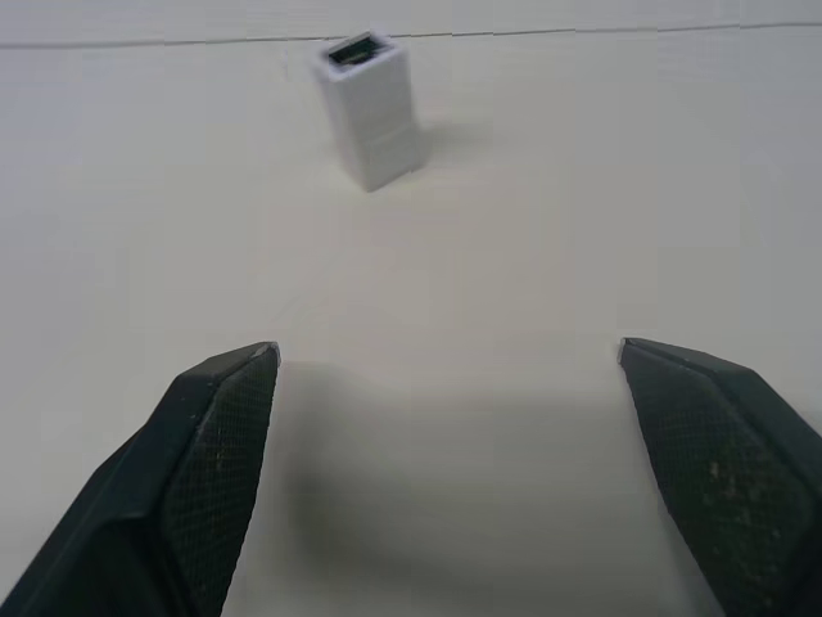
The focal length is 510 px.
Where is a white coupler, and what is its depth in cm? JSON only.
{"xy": [370, 106], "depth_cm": 11.9}
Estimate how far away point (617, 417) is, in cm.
9.7
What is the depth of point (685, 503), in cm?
7.6
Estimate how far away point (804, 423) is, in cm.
6.3
